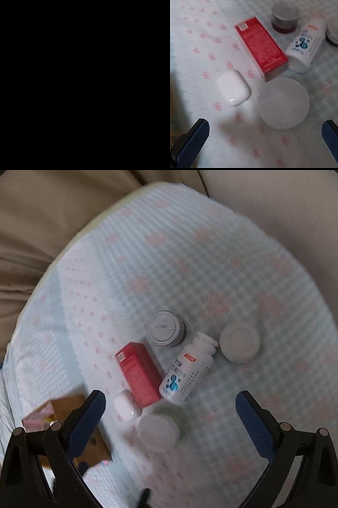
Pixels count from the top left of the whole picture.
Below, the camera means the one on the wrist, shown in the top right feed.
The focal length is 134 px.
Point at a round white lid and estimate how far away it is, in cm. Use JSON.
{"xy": [283, 102], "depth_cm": 17.8}
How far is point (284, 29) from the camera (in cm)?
23.8
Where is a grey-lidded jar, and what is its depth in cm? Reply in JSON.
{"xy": [285, 18], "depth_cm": 21.9}
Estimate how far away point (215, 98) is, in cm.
20.8
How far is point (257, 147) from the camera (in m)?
0.18
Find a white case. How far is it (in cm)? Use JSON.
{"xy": [233, 88], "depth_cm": 21.2}
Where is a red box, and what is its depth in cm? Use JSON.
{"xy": [260, 48], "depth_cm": 19.6}
